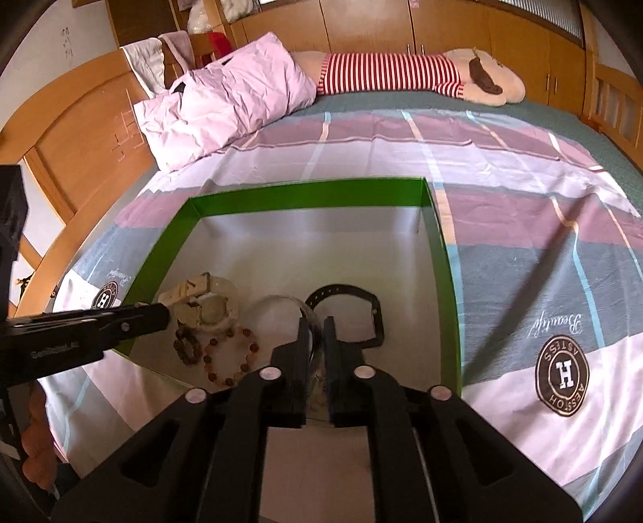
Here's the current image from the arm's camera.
I want the one farther from the camera, the spot at pixel (240, 244) or the spot at pixel (360, 202).
Answer:
the spot at pixel (240, 244)
How much extra depth does the spot at pixel (172, 143) have over the spot at pixel (397, 405)? I need it in m.
Answer:
~0.451 m
does the camera sit more than 0.34 m from the spot at pixel (384, 302)
Write 1 for yes and 0 for no.
Answer:
0
Compute the depth of the spot at pixel (510, 396) in camera coordinates. I need it in m.
Answer:
~0.130 m
Find the depth of the spot at pixel (324, 216). I need it in m.
Answer:
~0.262 m
